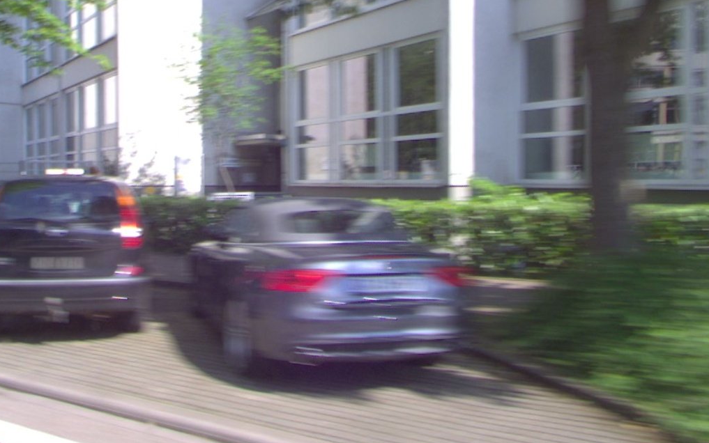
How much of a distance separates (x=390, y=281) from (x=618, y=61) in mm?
2951

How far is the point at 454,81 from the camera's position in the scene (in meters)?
13.3

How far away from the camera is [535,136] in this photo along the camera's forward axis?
1406cm

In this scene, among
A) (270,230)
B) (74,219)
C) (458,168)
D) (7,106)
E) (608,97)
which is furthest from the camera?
(7,106)

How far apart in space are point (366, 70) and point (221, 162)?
17.6 ft

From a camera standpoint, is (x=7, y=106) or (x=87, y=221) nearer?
(x=87, y=221)

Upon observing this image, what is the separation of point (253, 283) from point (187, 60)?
45.0ft

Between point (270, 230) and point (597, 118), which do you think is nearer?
point (270, 230)

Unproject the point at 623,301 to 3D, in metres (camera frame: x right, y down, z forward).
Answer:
(2.07, 0.60, 5.79)

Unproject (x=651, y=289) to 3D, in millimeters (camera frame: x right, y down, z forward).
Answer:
(2281, 499, 5798)

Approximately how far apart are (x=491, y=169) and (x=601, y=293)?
8.33 meters

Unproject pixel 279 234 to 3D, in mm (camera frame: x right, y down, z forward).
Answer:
(-616, 98, 5501)

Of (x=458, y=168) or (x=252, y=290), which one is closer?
(x=252, y=290)

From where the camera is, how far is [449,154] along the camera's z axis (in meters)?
13.4

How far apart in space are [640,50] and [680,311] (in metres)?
2.16

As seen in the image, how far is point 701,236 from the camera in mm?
9742

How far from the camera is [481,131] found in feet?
45.4

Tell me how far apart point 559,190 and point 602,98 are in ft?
24.5

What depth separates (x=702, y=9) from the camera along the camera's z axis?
12563 mm

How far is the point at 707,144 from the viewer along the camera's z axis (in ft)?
38.3

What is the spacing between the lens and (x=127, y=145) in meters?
16.7

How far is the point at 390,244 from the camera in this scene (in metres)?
5.52

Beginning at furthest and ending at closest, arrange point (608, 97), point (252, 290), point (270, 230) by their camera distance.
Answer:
point (608, 97) → point (270, 230) → point (252, 290)
